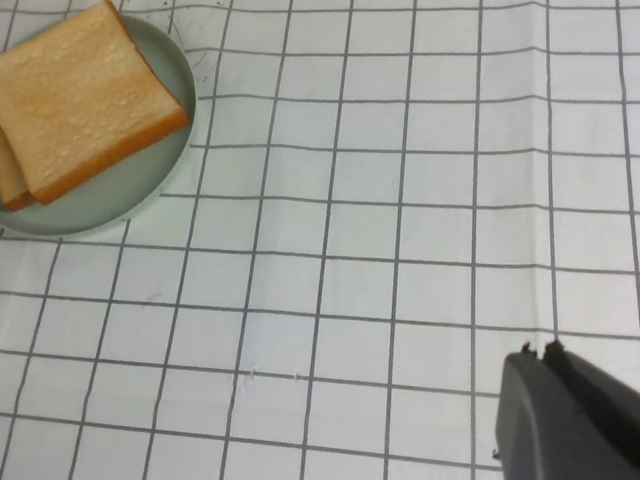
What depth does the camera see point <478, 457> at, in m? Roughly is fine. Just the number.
0.33
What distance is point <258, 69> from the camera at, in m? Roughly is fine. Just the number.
0.45
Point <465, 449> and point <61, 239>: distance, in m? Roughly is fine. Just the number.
0.30
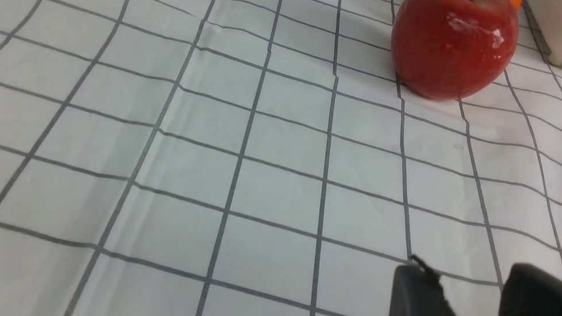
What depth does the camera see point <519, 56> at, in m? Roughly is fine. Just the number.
0.46
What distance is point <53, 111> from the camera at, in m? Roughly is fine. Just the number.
0.26
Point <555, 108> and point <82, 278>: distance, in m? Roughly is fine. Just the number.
0.38
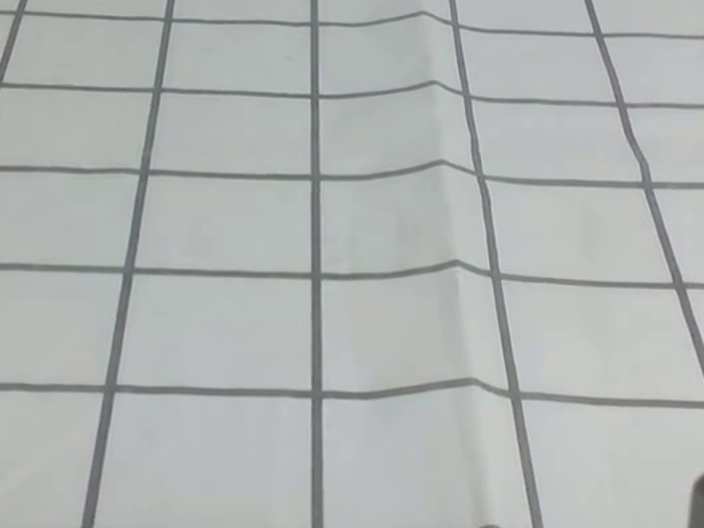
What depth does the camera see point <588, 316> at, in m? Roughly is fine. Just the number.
0.30
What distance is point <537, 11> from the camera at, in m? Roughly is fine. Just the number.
0.40
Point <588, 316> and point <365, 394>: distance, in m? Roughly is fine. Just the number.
0.06
